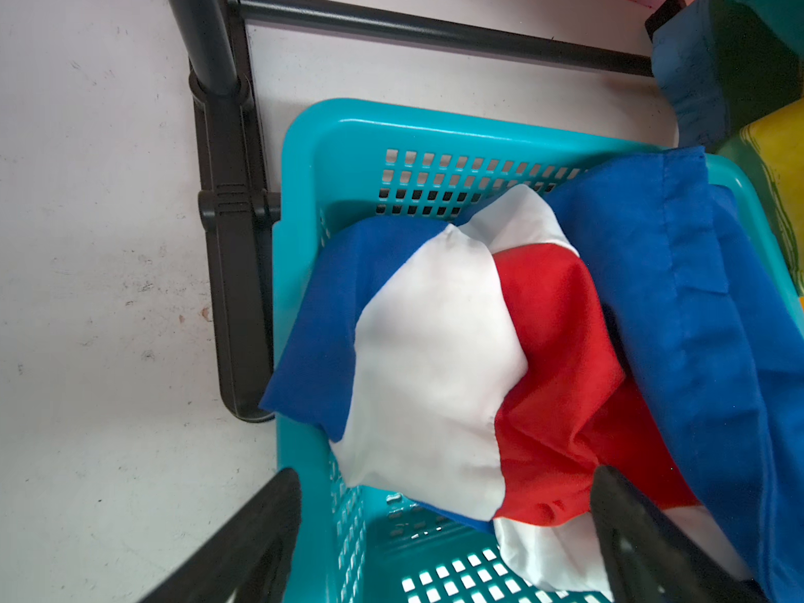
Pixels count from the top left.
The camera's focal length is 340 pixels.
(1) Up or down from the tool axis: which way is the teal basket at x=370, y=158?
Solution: Shift up.
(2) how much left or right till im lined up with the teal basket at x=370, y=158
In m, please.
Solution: Probably 0.041 metres to the left.
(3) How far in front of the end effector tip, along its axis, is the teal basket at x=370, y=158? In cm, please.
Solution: About 13.5 centimetres, forward only.
